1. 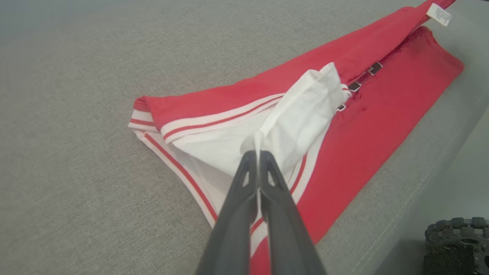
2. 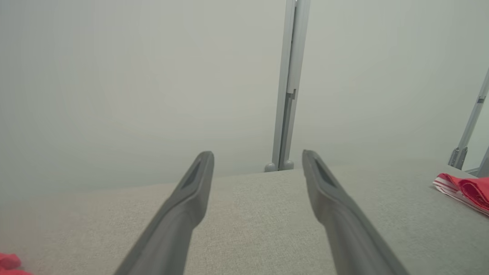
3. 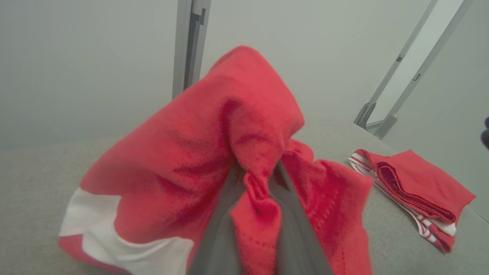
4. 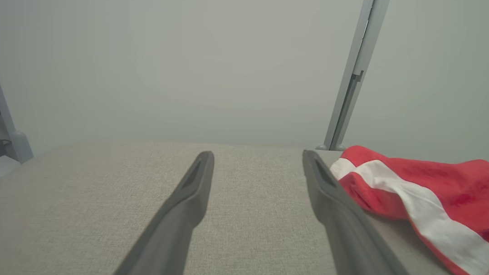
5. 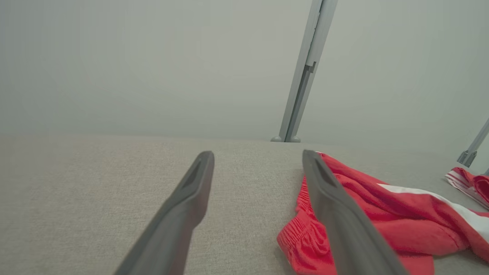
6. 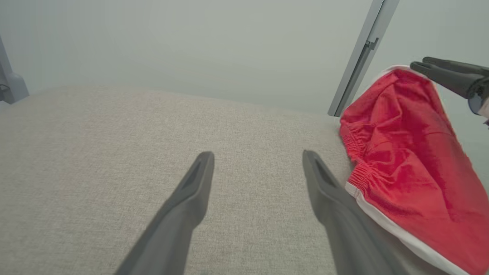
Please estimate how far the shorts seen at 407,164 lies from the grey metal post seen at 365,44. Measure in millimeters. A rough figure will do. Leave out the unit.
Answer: 536
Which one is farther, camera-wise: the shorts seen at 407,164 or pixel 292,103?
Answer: pixel 292,103
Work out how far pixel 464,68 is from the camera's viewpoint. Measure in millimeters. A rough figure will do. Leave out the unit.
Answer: 244
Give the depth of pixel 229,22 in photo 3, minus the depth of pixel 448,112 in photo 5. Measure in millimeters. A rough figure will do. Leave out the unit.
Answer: -290
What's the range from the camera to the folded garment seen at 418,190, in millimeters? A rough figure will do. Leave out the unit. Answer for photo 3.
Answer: 318
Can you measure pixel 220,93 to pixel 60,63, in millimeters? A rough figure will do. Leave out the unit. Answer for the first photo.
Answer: 196
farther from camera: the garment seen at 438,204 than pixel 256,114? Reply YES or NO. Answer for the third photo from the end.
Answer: NO.
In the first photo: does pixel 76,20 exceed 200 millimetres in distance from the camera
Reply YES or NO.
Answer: YES.
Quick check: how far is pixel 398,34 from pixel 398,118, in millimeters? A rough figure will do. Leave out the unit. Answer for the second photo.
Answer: 323
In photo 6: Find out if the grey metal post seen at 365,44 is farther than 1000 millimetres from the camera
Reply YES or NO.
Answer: NO.
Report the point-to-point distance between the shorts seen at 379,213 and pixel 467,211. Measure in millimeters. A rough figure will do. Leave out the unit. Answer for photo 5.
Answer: 100
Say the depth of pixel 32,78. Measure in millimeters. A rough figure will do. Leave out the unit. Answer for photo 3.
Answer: 434
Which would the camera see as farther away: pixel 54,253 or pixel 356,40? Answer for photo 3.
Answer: pixel 356,40
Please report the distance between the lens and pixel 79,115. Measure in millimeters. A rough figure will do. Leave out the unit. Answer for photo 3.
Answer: 517
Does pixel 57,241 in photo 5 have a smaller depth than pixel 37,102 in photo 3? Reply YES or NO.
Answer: YES.
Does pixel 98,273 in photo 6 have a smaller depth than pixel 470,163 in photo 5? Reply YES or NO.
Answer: YES.
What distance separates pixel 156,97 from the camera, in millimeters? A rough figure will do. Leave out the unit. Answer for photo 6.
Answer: 389
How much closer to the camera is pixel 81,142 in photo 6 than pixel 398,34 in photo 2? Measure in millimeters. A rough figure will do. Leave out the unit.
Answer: 463
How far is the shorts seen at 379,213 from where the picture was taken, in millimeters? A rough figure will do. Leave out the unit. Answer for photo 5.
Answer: 246
